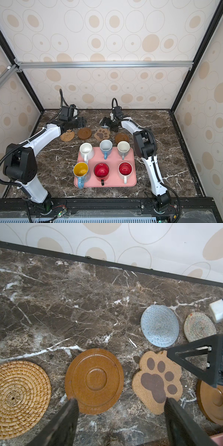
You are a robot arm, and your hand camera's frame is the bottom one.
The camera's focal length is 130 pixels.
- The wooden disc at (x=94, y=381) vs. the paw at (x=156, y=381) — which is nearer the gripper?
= wooden disc
